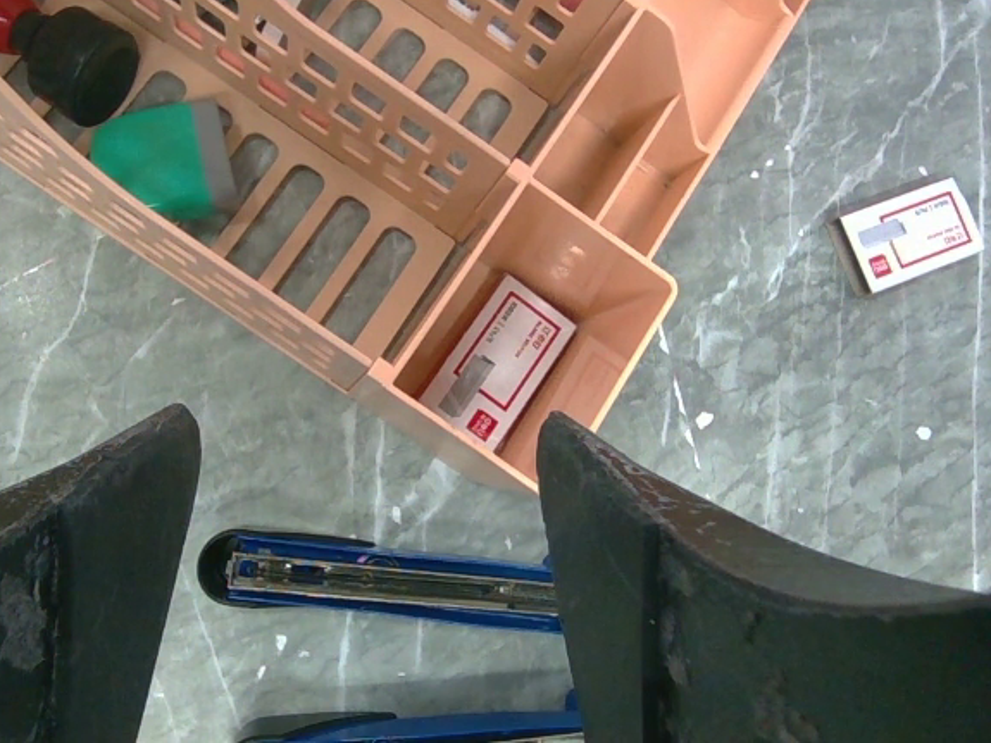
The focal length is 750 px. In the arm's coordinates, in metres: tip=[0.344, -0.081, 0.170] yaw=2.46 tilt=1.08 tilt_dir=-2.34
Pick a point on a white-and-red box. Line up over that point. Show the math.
White-and-red box: pixel (512, 345)
Going straight down, the gripper lands at: (322, 448)
Gap right in the picture: about 0.076 m
Gap up in the picture: about 0.043 m
Picture right, in the arm's axes = (cos(yaw), sin(yaw)) = (cos(2.46), sin(2.46)) = (-0.777, 0.630)
Picture up, in the arm's axes = (-sin(yaw), cos(yaw)) = (-0.630, -0.777)
Move = gap right * picture right + gap up * picture up = 0.076 * (-0.777, 0.630) + 0.043 * (-0.630, -0.777) = (-0.086, 0.014) m
Target = tip + move = (0.344, -0.081) + (-0.086, 0.014) = (0.258, -0.067) m
Distance to move = sqrt((-0.086)^2 + 0.014^2) = 0.087 m
Lined up to begin with (within 0.02 m)? 0.087 >= 0.02, so no
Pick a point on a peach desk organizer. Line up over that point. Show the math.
Peach desk organizer: pixel (695, 11)
Going straight down, the gripper lands at: (322, 448)
Gap right in the picture: about 0.160 m
Gap up in the picture: about 0.196 m
Picture right, in the arm's axes = (cos(yaw), sin(yaw)) = (cos(2.46), sin(2.46)) = (-0.777, 0.630)
Picture up, in the arm's axes = (-sin(yaw), cos(yaw)) = (-0.630, -0.777)
Move = gap right * picture right + gap up * picture up = 0.160 * (-0.777, 0.630) + 0.196 * (-0.630, -0.777) = (-0.248, -0.051) m
Target = tip + move = (0.344, -0.081) + (-0.248, -0.051) = (0.096, -0.132) m
Distance to move = sqrt((-0.248)^2 + (-0.051)^2) = 0.253 m
Lined up to begin with (within 0.02 m)? 0.253 >= 0.02, so no
